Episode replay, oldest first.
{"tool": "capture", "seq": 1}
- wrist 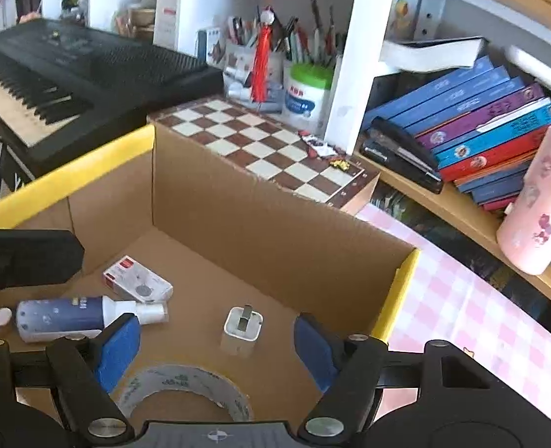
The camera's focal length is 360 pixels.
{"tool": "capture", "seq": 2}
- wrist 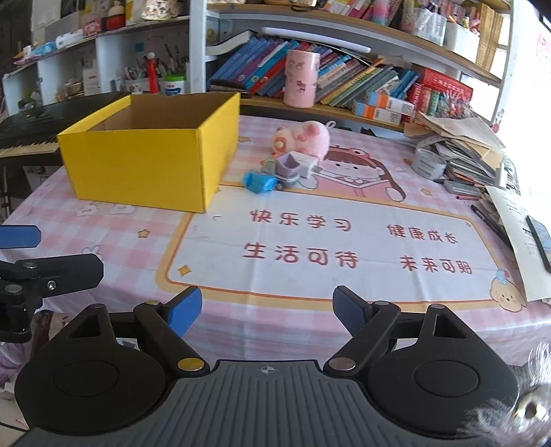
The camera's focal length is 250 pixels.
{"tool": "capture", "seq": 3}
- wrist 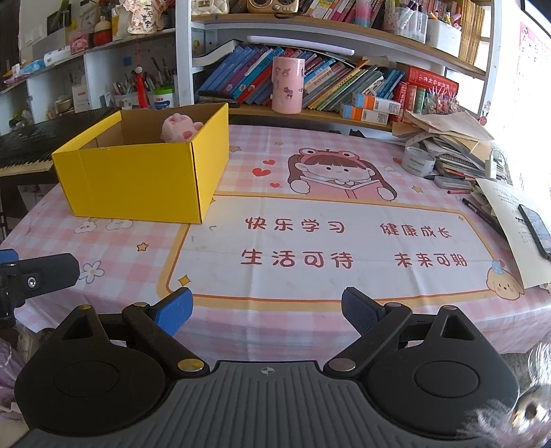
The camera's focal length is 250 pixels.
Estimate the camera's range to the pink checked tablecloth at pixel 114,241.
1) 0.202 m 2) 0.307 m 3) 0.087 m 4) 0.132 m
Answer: 2) 0.307 m
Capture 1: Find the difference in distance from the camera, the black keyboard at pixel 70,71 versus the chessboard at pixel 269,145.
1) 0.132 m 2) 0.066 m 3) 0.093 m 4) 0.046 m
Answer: 1) 0.132 m
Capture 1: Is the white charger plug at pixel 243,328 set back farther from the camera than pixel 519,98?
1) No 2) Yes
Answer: 1) No
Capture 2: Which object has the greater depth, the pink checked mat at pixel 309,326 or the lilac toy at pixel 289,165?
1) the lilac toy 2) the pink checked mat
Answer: 1) the lilac toy
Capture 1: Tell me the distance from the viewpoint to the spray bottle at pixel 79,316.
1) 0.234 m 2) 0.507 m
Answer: 1) 0.234 m
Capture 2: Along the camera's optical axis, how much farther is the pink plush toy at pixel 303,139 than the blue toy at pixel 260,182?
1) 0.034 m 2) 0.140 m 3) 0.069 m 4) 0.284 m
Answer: 3) 0.069 m
